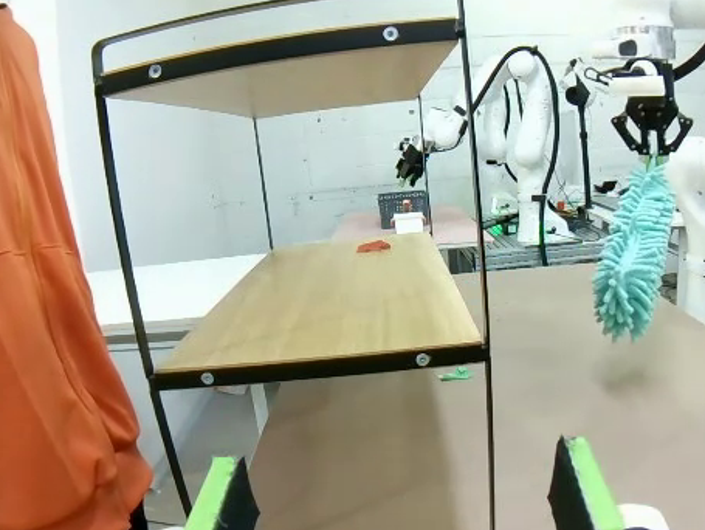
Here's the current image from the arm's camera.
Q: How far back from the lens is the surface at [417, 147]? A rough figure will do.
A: 2.20 m
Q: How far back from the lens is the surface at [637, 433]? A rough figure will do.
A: 0.47 m
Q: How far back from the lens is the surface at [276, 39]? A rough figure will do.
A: 0.28 m
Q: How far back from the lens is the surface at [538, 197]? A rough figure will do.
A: 2.00 m
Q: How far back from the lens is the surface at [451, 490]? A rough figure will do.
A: 0.43 m
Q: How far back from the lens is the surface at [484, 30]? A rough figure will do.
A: 3.33 m
